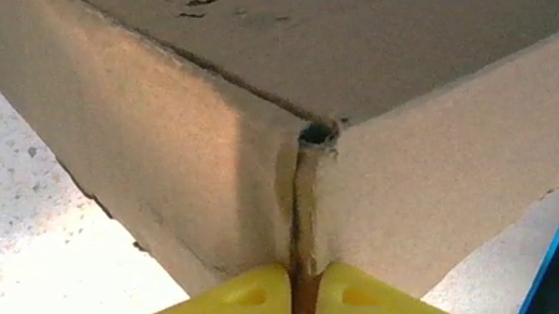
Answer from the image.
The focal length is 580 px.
[INFO] shift to point the fingers at the cardboard at pixel (306,81) (millimetres; positive means left and up): [0, 31]
[INFO] the cardboard at pixel (306,81) depth (millimetres): 94
